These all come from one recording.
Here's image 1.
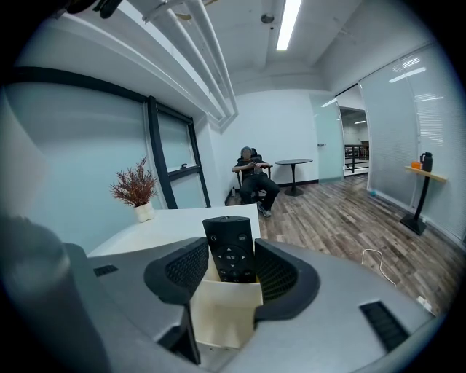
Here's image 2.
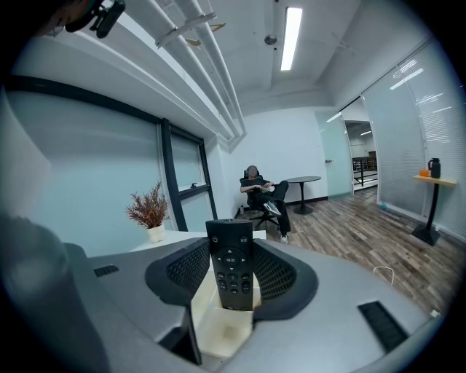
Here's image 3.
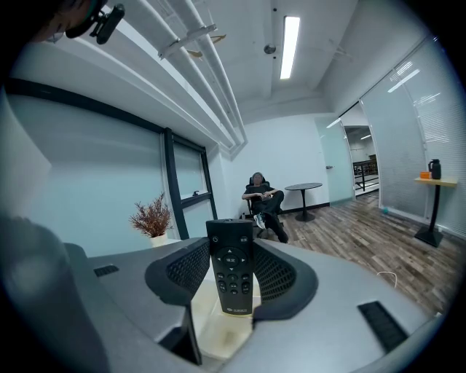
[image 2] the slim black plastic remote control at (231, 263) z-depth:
9 cm
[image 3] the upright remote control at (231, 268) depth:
9 cm
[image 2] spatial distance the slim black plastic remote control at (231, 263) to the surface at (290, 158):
292 cm
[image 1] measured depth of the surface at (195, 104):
129 cm
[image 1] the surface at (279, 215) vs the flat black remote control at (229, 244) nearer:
the flat black remote control at (229, 244)
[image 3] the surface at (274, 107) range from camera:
257 cm
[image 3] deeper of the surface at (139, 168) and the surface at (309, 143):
the surface at (309, 143)
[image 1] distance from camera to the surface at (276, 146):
253 cm
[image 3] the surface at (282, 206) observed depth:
265 cm
